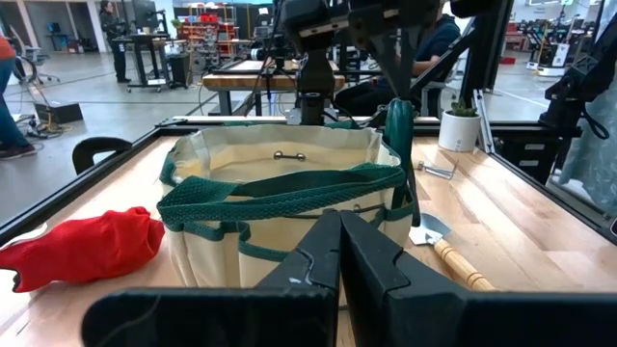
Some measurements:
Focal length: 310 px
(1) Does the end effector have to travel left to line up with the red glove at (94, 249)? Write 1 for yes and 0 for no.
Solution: 1
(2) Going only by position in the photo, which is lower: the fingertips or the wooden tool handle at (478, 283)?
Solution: The wooden tool handle at (478, 283).
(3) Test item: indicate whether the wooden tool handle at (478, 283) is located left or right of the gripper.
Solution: Right.
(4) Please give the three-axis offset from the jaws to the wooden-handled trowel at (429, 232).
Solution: Right: 5.5 inches, down: 5.8 inches, forward: 9.9 inches.
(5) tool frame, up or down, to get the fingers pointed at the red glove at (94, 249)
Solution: Down.
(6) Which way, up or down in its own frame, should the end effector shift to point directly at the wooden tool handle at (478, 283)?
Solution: Down.
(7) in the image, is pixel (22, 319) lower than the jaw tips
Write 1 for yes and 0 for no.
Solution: 1.
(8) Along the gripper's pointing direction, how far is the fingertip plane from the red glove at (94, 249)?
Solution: Roughly 6.6 inches.
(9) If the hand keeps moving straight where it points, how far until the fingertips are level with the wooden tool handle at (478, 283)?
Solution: Roughly 5.5 inches.
